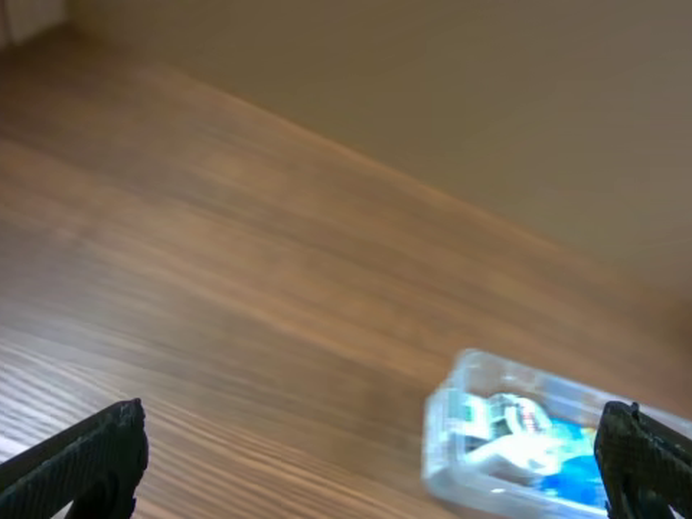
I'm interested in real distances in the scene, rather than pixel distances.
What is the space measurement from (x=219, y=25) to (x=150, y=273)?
1.300 feet

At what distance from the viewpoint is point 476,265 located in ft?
2.332

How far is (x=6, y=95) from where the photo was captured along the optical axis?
24.51 inches

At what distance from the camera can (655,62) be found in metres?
0.568

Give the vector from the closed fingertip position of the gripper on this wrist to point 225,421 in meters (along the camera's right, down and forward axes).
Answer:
(-0.119, 0.120, 0.356)

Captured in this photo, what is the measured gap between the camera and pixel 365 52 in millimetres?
664

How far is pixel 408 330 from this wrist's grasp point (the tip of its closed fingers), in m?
0.503

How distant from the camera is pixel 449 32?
0.611 m

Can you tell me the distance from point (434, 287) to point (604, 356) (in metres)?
0.282

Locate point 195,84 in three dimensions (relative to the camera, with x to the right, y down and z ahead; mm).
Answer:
(-242, -282, 767)

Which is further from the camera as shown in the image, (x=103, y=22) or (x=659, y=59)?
(x=103, y=22)

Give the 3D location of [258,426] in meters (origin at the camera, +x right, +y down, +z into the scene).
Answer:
(-0.084, 0.161, 0.458)

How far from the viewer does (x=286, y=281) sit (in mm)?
578

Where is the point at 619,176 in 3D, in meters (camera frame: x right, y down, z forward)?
(0.421, -0.128, 0.694)

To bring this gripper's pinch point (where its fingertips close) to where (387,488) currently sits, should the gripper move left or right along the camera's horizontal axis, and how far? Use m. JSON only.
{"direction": "right", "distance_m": 0.036}

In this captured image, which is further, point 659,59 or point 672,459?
point 659,59

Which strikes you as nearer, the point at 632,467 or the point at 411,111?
the point at 632,467

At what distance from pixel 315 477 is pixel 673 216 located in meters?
0.678

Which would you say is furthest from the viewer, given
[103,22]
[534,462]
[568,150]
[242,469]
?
[103,22]

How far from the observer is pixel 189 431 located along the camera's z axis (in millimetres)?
435

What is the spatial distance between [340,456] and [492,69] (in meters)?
0.528

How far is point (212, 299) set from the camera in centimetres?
53.1

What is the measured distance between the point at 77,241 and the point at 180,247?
0.346 feet

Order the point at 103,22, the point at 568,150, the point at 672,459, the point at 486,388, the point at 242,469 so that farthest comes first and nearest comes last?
the point at 103,22
the point at 568,150
the point at 486,388
the point at 242,469
the point at 672,459

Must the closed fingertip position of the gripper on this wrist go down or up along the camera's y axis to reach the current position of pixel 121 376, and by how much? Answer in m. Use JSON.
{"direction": "down", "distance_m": 0.076}

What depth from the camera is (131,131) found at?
65.5cm

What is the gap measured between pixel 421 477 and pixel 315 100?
0.559 meters
